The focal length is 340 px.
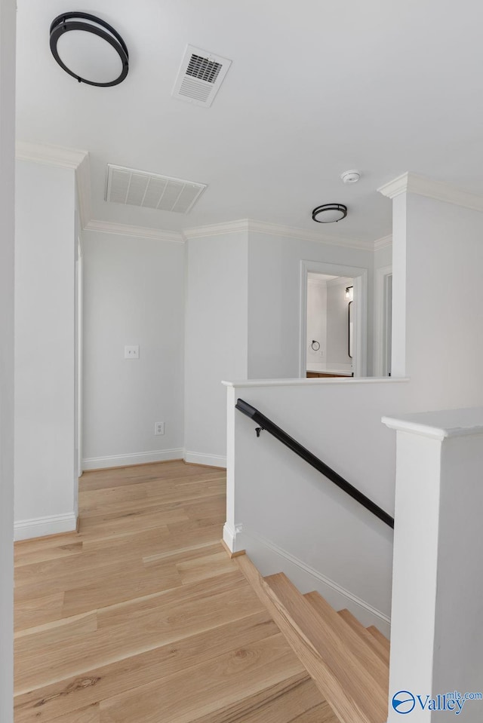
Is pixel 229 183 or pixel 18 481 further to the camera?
pixel 229 183

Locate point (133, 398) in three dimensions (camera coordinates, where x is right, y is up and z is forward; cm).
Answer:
(-110, -37, 344)

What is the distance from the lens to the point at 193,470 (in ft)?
10.9

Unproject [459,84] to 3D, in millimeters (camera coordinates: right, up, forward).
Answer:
(1034, 1311, 1610)

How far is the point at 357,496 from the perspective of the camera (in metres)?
2.14

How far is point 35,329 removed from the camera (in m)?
2.06

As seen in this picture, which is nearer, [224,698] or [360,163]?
[224,698]

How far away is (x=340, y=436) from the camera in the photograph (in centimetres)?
224

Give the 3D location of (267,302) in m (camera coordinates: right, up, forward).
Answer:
(0.26, 0.58, 3.36)

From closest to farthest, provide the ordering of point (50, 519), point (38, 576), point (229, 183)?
point (38, 576), point (50, 519), point (229, 183)

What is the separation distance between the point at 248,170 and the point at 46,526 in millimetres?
2678

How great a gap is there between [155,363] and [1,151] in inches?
122

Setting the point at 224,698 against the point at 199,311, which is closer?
the point at 224,698

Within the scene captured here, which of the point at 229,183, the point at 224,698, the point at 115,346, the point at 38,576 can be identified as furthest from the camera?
the point at 115,346

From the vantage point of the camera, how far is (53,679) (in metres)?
1.18

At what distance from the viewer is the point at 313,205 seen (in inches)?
116

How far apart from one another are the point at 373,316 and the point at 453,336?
1326 millimetres

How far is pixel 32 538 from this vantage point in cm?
204

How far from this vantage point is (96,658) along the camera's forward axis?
1263mm

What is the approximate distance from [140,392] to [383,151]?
2860 mm

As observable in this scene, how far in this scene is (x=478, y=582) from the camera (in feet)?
2.76

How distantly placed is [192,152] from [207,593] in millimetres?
2502

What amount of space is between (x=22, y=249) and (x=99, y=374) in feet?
4.95
